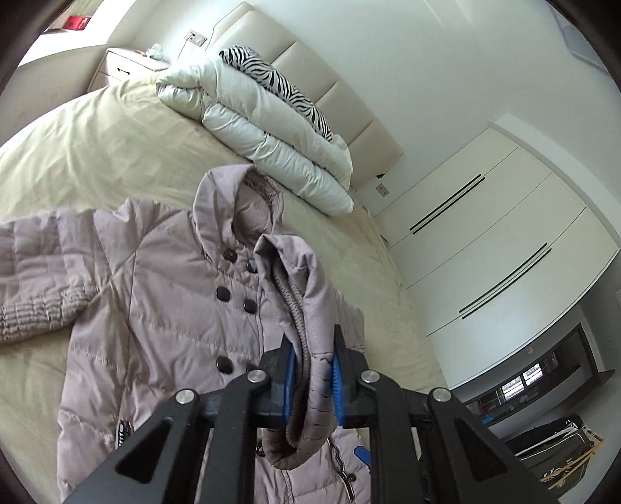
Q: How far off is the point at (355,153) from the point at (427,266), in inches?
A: 45.0 inches
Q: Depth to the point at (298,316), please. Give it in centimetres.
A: 10.8 centimetres
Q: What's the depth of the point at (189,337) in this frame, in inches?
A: 10.3 inches
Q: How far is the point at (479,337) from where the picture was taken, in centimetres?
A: 138.2 centimetres
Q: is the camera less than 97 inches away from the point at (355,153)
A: Yes
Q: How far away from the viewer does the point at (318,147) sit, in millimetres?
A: 827 millimetres
